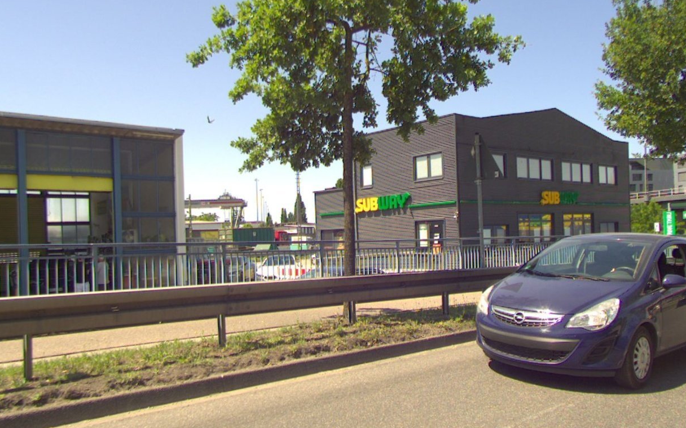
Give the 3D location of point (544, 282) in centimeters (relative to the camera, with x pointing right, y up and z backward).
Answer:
(211, -70, -600)

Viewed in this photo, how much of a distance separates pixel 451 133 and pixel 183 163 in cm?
1218

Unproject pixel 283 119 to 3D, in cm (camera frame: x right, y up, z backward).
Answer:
(-91, 137, -843)

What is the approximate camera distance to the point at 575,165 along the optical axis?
1304 inches

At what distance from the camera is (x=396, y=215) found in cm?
2875

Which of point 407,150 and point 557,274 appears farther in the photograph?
point 407,150

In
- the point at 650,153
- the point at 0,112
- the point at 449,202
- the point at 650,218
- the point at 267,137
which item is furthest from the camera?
the point at 650,218

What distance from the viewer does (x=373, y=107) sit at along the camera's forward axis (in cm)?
923

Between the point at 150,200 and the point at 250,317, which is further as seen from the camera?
the point at 150,200

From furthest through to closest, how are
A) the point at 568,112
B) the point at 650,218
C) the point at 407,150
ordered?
the point at 650,218 > the point at 568,112 > the point at 407,150

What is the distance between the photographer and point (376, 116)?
368 inches

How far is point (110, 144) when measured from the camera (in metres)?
19.8

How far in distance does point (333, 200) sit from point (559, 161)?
41.6ft

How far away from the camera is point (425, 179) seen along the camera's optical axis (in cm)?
2730

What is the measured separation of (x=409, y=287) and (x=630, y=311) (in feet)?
9.58

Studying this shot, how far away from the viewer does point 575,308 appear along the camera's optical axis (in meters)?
5.44

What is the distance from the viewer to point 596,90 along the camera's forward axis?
17387mm

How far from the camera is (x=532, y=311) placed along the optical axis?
18.4 feet

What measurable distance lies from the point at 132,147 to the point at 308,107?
13.3 m

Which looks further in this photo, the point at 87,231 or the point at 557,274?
the point at 87,231

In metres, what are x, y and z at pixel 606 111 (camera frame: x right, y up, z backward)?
(7.81, 2.94, -17.19)

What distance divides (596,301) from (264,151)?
17.0ft

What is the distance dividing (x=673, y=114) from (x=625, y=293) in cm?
1125
